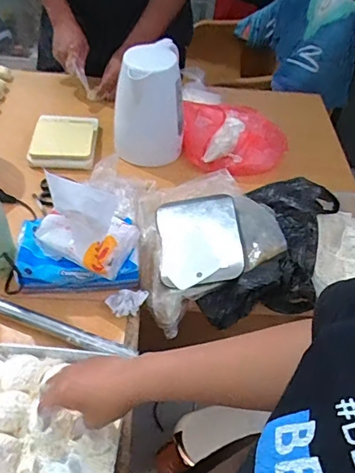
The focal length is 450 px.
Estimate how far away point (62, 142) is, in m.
0.936
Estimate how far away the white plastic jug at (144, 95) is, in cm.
93.1
